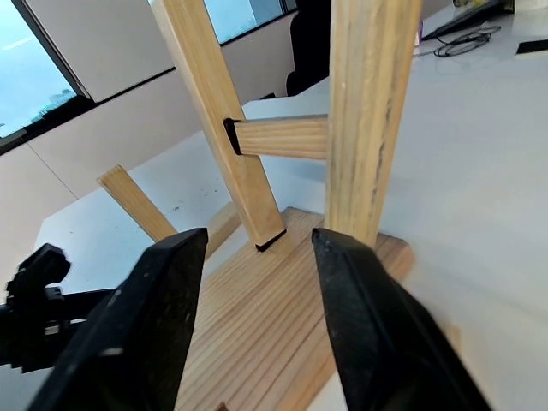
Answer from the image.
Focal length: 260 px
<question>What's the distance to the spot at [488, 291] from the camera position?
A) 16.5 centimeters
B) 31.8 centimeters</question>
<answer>A</answer>
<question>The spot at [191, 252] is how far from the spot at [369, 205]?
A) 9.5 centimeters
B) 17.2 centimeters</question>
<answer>A</answer>
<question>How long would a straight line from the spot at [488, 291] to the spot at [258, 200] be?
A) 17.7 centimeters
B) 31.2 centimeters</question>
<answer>A</answer>
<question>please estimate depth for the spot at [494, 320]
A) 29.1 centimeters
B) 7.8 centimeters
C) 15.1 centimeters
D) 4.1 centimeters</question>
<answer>C</answer>
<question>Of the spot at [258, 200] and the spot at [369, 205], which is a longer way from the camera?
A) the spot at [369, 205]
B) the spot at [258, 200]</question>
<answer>B</answer>
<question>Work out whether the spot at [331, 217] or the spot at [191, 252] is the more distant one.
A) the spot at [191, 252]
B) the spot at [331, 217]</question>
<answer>B</answer>
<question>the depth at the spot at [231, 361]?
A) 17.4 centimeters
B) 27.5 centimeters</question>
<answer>A</answer>
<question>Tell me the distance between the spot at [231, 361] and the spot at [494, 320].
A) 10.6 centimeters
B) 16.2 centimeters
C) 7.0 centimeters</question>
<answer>B</answer>
